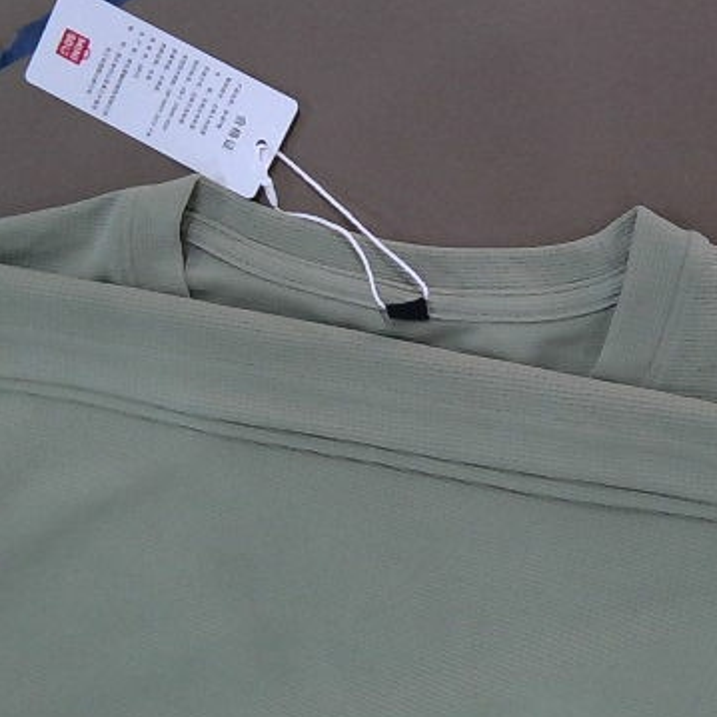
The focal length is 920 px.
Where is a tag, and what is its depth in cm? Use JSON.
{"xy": [104, 60], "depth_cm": 33.7}
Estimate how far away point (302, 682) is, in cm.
34.7
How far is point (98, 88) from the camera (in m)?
0.338
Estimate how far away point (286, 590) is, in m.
0.346
